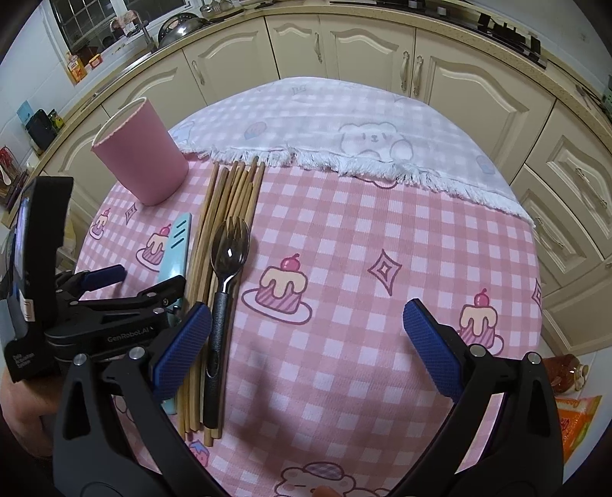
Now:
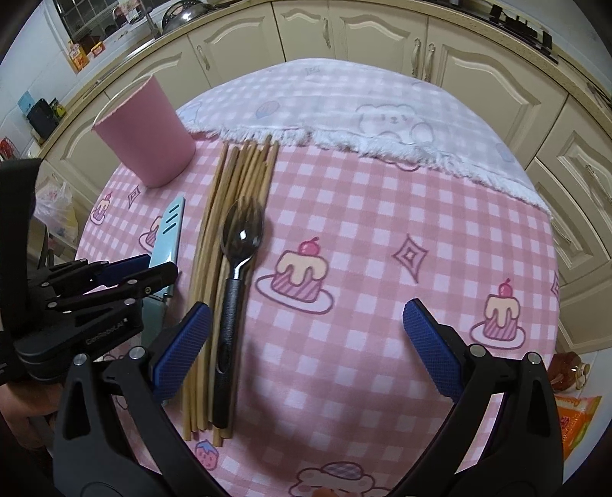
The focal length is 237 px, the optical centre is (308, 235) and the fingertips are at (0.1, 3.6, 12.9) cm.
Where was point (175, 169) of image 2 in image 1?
[169, 188]
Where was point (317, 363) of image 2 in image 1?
[298, 369]
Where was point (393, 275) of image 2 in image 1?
[368, 288]
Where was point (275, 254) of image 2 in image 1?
[259, 269]
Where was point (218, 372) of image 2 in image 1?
[208, 376]
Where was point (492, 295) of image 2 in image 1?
[468, 305]
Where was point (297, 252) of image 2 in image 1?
[279, 268]
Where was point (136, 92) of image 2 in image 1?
[132, 116]
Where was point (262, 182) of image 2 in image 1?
[248, 202]
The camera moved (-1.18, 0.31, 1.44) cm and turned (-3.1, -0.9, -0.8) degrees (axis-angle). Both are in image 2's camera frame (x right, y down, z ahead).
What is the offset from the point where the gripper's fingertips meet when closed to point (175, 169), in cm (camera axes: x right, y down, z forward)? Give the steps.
Match in image 1: (169, 188)
Lens distortion: too large to triangulate
Depth ~ 22.1 cm
Right of the camera ~ -14.4 cm
Down from the camera ~ -7.2 cm
Offset = (right, down, depth) - fingertips = (-14.4, -7.2, 22.1) - (0.1, 3.6, 12.9) = (-14.5, -10.8, 9.2) cm
Would the fingertips close on that exact spot? no
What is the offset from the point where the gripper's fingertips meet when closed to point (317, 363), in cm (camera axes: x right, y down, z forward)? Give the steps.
Match in image 1: (298, 369)
Lens distortion: too large to triangulate
Depth ~ 13.1 cm
Right of the camera ~ 0.6 cm
Down from the camera ~ 7.9 cm
Offset = (right, down, depth) - fingertips = (0.6, 7.9, 13.1) - (0.1, 3.6, 12.9) = (0.5, 4.3, 0.2) cm
Would the fingertips close on that exact spot? no
